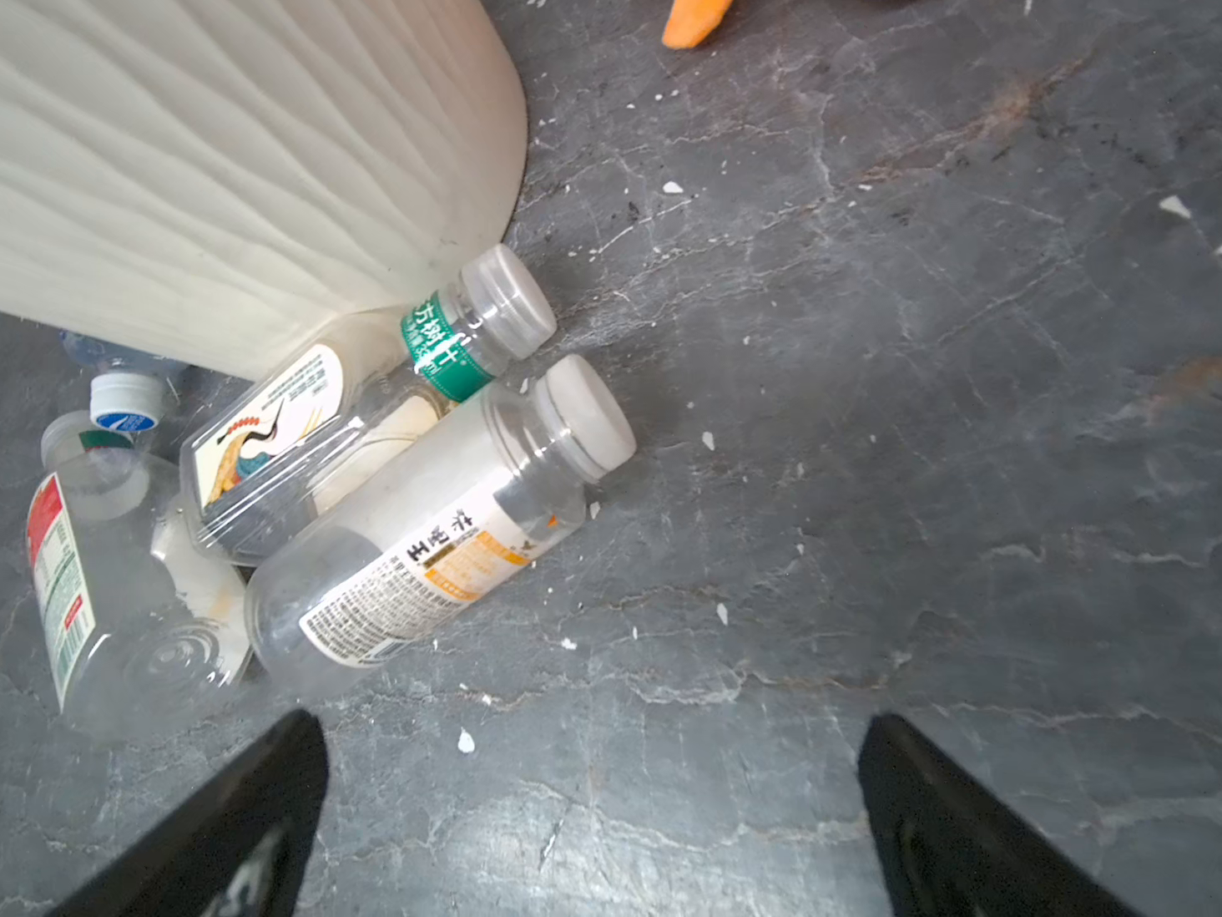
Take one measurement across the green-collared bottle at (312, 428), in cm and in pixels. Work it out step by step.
Real size ≈ 16.1 cm
Endpoints: (189, 524), (523, 266)
Apparent size = √((523 − 189)² + (524 − 266)²) = 422 px
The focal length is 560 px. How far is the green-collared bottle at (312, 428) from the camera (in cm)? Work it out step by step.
Depth = focal length × real size / apparent size = 560 × 16.1 / 422 = 21.4 cm
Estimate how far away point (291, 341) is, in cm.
23.2
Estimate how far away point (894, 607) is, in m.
0.172
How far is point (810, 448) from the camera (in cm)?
19.3
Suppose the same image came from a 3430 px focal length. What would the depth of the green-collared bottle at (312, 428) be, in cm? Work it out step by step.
Depth = focal length × real size / apparent size = 3430 × 16.1 / 422 = 130.9 cm
